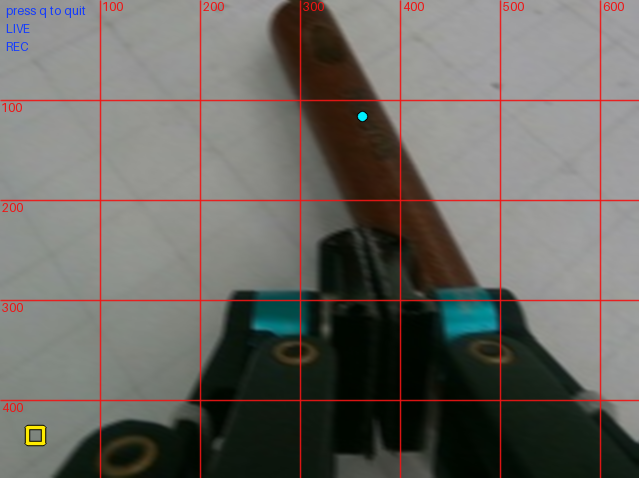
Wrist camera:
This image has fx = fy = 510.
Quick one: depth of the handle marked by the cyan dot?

0.122 m

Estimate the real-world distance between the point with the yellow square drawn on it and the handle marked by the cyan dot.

0.100 m

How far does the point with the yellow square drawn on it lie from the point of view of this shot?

0.100 m

